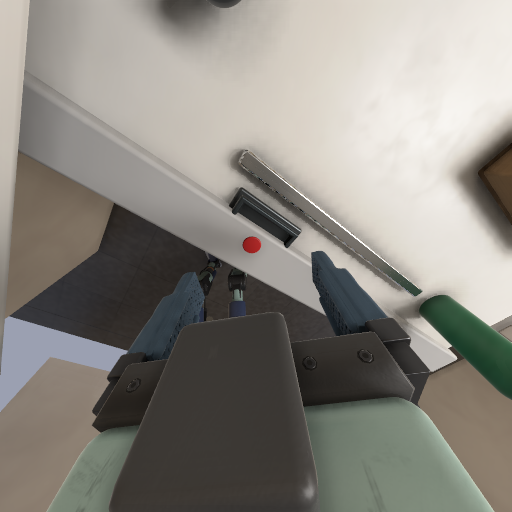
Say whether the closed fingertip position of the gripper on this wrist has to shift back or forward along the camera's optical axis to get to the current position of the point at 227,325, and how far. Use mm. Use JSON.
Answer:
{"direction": "back", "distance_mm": 105}

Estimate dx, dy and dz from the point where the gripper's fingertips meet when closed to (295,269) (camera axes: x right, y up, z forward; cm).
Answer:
(5.2, -0.1, 8.3)

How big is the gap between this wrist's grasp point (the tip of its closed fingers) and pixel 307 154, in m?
0.14

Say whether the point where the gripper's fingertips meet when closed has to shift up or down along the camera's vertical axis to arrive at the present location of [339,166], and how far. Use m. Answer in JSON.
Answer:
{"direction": "up", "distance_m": 0.112}

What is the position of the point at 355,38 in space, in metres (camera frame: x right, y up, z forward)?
(0.080, 0.174, 0.149)

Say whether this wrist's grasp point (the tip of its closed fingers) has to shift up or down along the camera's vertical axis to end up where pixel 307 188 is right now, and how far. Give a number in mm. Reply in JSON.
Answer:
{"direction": "up", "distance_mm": 92}

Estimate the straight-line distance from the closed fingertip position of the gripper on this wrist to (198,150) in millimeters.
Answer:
135

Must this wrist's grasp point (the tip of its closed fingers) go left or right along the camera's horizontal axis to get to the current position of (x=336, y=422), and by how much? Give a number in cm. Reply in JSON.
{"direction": "right", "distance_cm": 2.1}

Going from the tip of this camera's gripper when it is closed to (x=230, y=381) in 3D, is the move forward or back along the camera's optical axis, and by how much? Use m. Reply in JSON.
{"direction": "back", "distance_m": 0.119}

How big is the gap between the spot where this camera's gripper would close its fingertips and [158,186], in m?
0.13

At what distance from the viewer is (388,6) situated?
14.1 centimetres

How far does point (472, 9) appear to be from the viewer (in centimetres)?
14.4

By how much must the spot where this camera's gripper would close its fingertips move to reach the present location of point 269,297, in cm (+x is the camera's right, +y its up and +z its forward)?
(11.1, -32.0, 135.8)

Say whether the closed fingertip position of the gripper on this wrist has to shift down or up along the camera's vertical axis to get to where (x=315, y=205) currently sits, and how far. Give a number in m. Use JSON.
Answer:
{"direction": "up", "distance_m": 0.072}

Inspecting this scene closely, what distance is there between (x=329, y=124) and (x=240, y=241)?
0.14 metres

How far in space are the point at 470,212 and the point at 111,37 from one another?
1.328ft

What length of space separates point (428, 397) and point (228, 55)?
11.567 feet

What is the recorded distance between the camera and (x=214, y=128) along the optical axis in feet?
0.57

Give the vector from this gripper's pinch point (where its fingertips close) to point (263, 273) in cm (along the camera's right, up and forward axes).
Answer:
(1.1, -0.6, 8.4)

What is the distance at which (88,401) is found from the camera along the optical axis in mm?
1706
